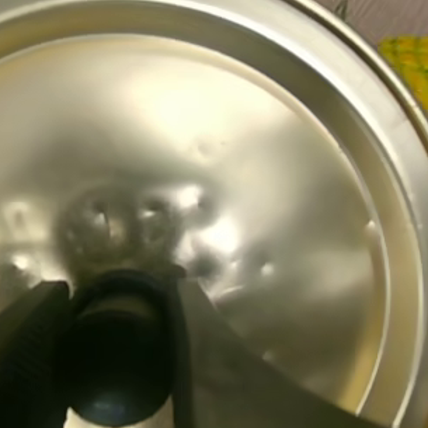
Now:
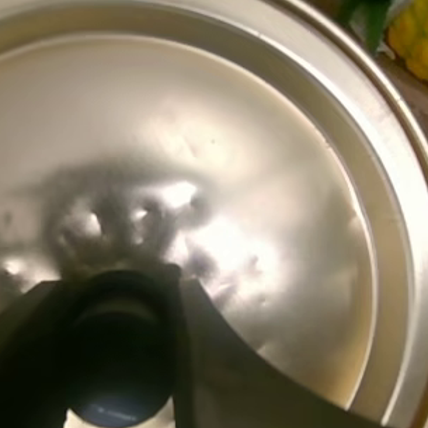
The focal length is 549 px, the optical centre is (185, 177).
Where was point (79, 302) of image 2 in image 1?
on the gripper
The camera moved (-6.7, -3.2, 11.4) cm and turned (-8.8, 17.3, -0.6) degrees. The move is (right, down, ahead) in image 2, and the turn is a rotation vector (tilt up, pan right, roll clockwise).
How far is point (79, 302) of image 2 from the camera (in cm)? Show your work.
Same point in image 1: it moves with the camera, so can't triangulate
Depth by eye ≈ 12.2 cm
